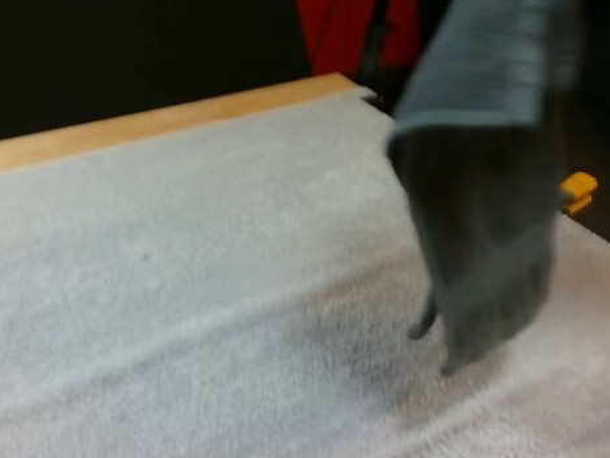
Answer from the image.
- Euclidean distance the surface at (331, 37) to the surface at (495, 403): 45 inches
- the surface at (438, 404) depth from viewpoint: 21 inches
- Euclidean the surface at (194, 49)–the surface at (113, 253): 32 inches
